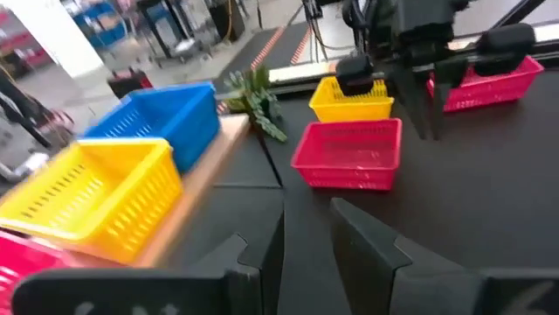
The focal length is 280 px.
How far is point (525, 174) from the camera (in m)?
0.370
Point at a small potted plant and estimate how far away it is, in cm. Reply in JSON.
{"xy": [249, 82], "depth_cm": 63.4}
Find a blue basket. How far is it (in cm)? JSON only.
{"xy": [185, 113], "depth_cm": 31.6}
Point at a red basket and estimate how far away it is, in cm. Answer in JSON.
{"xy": [346, 157], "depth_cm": 49.1}
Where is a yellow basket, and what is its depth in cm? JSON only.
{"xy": [93, 204], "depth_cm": 33.8}
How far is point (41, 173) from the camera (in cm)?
30.1
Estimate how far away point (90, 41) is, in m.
4.446
